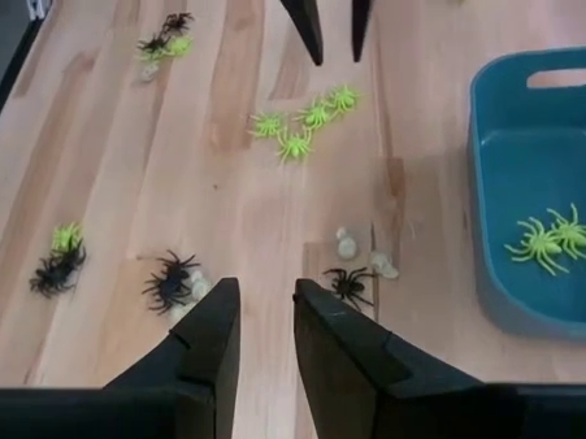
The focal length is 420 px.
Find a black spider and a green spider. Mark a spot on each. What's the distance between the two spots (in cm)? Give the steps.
Black spider: at (169, 290), depth ≈ 28.6 cm
Green spider: at (542, 247), depth ≈ 23.3 cm
Difference in the image plane ≈ 21.8 cm
Depth difference = 28.6 - 23.3 = 5.3 cm
Distance = sqrt(difference in the image plane^2 + depth difference^2) = sqrt(21.8^2 + 5.3^2) = 22.4 cm
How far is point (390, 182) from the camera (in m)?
0.284
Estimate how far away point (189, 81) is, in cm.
38.1
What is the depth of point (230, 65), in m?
0.376
